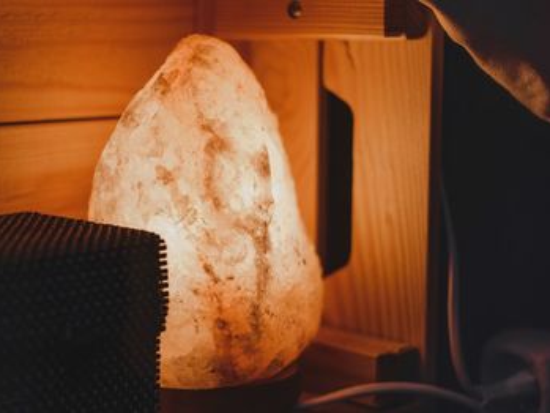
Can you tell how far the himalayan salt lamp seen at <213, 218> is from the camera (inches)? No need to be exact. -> 38 in
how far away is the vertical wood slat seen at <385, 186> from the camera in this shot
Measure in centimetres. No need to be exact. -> 108 cm
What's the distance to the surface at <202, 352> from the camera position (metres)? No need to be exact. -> 0.96 m
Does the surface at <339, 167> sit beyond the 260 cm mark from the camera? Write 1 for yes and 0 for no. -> 0
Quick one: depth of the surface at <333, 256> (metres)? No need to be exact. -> 1.12 m
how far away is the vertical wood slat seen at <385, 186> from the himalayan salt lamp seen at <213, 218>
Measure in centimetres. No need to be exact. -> 16 cm
